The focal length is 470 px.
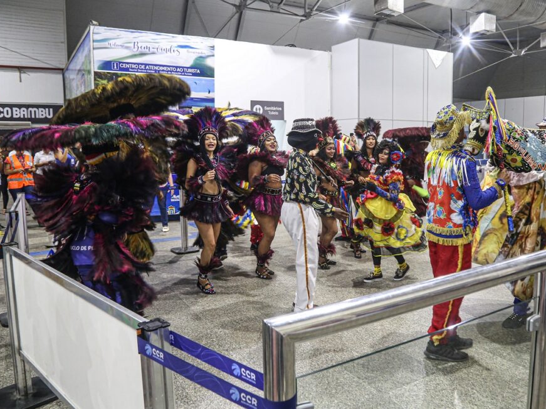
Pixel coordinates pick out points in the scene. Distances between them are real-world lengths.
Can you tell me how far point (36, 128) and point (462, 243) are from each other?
2.63 meters

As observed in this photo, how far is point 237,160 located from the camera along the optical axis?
5.48 m

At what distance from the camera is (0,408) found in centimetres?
260

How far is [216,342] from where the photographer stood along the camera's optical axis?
345cm

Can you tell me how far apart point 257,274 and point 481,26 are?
837 centimetres

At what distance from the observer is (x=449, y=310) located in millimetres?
2815

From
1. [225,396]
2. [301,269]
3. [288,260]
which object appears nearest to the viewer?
[225,396]

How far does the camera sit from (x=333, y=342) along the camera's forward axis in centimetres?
335

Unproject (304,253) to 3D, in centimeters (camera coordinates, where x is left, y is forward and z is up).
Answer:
(-24, 364, -38)

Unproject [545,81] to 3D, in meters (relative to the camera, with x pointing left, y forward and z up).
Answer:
(-11.96, 20.33, 5.40)

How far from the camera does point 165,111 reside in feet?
11.8

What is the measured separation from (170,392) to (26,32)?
14.3 meters

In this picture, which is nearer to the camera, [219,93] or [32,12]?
[219,93]

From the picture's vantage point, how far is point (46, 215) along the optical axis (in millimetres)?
2845

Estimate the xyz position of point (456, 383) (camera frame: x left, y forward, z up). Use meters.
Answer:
(-0.56, 1.43, -0.55)

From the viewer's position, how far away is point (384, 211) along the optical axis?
4.82 m

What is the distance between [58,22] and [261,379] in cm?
1464

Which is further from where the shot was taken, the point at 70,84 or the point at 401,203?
the point at 70,84

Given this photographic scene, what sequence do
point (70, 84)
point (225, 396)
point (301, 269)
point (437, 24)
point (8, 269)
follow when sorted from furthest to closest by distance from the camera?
point (437, 24), point (70, 84), point (301, 269), point (8, 269), point (225, 396)

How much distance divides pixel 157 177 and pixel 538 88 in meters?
22.0

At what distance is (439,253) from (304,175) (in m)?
1.15

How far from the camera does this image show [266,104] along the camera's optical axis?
31.1ft

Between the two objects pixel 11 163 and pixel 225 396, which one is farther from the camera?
pixel 11 163
